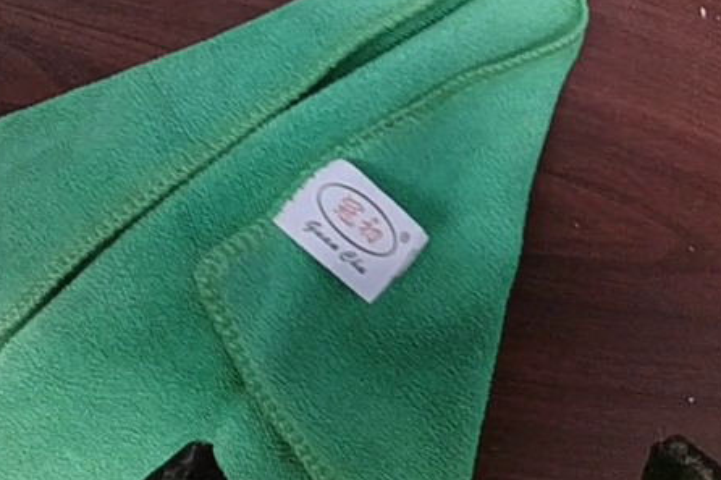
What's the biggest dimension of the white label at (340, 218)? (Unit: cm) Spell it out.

Three centimetres.

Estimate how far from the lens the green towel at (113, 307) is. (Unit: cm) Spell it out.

Thirteen centimetres.

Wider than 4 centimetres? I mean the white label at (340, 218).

No.

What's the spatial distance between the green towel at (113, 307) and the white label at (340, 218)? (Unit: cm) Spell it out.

Seven centimetres.

